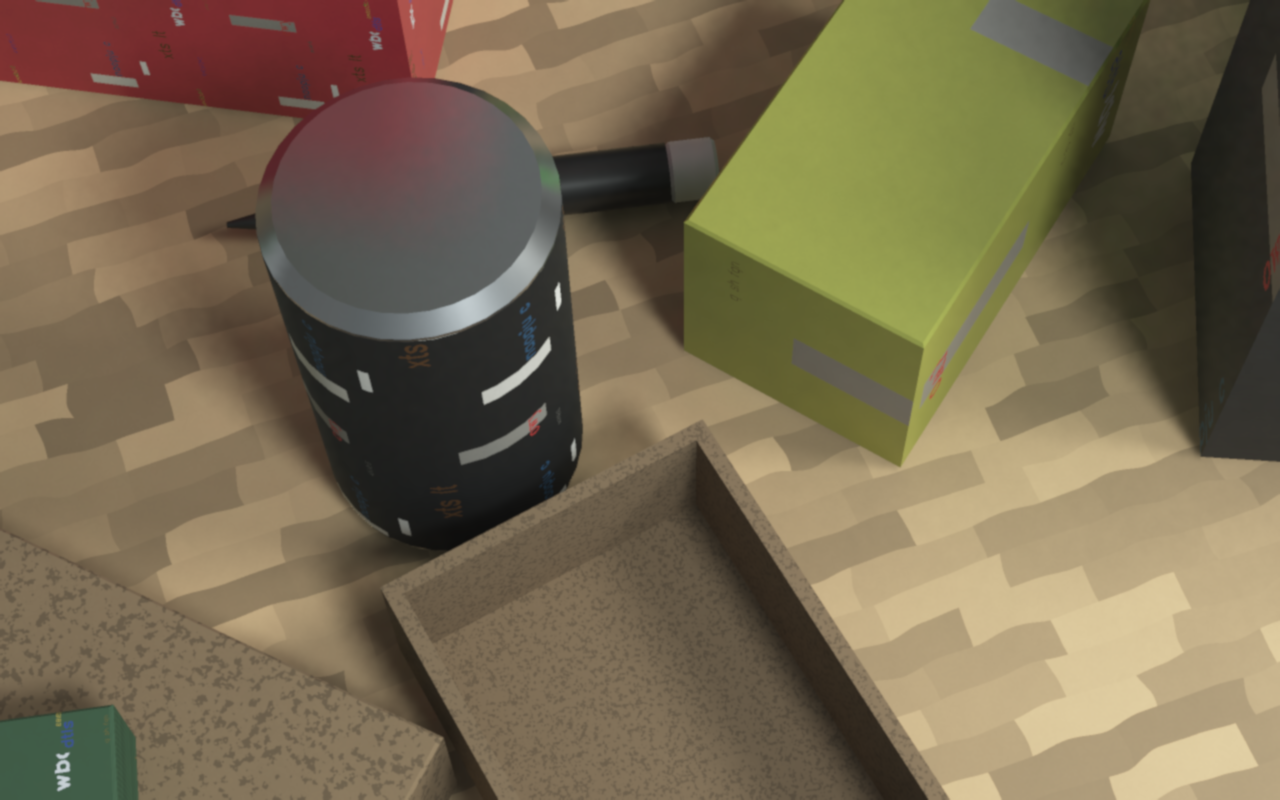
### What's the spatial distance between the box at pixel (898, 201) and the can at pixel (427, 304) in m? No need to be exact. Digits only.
0.13

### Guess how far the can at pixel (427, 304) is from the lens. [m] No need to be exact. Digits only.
0.48

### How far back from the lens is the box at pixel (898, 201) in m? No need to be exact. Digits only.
0.55

